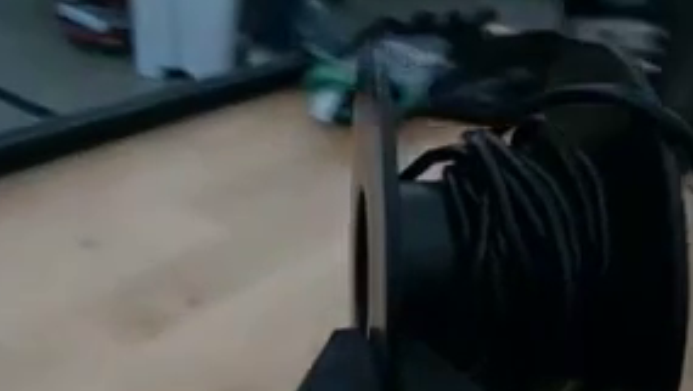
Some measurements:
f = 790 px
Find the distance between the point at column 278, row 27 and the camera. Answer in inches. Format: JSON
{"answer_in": 116.3}
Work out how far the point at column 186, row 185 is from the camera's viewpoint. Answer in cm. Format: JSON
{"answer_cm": 44.3}
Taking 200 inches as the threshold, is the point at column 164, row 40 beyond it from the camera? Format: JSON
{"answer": false}
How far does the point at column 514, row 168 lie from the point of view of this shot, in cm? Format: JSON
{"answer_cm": 12.7}
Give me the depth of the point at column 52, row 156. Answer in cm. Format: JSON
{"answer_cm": 45.0}
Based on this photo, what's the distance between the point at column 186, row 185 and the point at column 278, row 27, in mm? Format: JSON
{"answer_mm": 2592}
